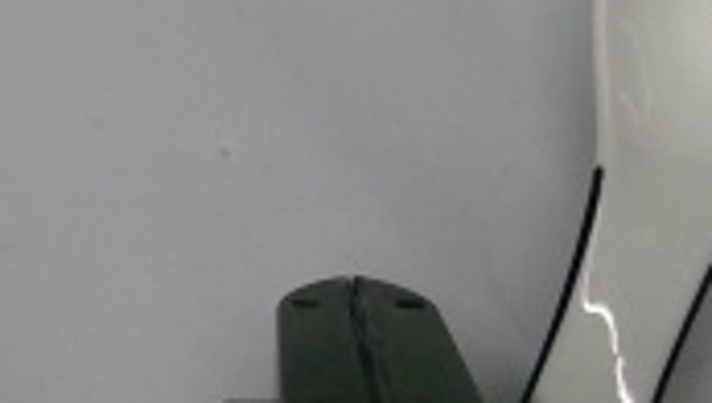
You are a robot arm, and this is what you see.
camera-to-point at <516, 269> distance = 0.126 m.
sensor-to-point at <146, 285> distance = 0.130 m.
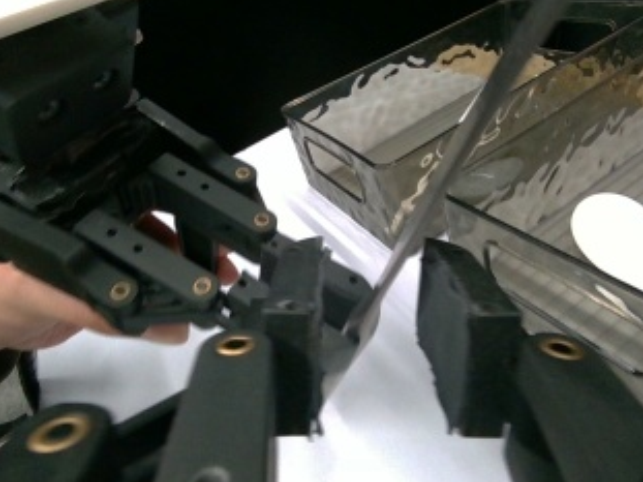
camera-to-point at <139, 352> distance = 0.322 m.
sensor-to-point at <108, 377> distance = 0.313 m.
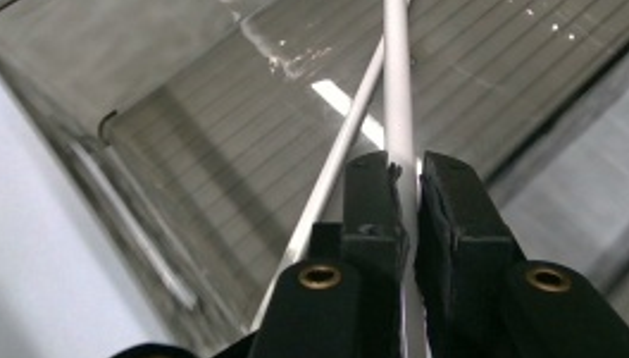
camera-to-point at <206, 316> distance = 0.206 m.
sensor-to-point at <537, 180> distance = 0.205 m.
